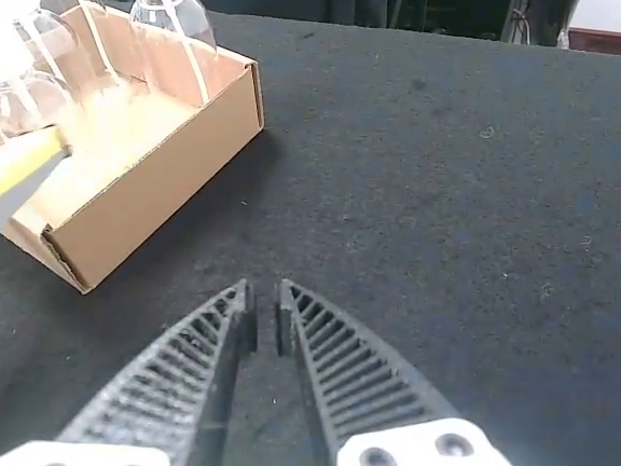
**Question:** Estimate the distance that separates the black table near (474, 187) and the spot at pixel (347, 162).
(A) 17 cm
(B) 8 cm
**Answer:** B

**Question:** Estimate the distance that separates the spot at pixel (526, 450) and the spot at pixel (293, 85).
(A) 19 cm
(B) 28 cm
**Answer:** B

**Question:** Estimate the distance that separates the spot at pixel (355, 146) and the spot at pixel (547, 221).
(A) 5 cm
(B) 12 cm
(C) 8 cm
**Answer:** B

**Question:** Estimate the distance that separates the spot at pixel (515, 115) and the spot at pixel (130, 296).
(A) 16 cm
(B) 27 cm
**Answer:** B

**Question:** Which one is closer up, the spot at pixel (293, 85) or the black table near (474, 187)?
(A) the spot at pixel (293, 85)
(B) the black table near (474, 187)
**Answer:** B

